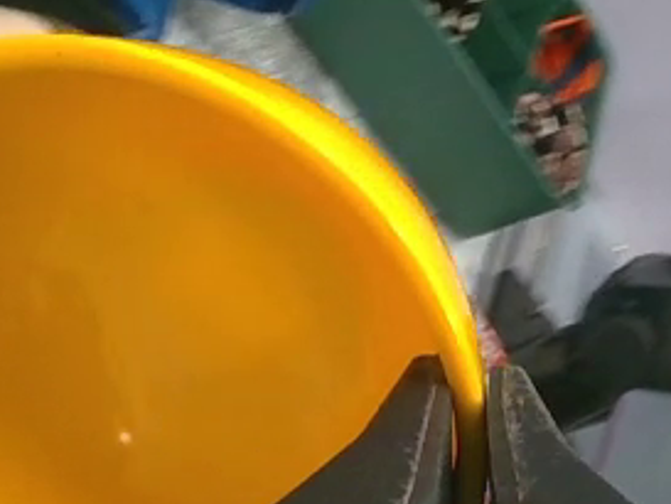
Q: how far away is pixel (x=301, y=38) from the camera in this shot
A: About 568 millimeters
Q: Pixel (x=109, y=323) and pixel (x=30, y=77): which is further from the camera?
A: Pixel (x=109, y=323)
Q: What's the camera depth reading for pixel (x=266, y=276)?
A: About 177 millimeters
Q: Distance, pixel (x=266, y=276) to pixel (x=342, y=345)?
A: About 19 millimeters
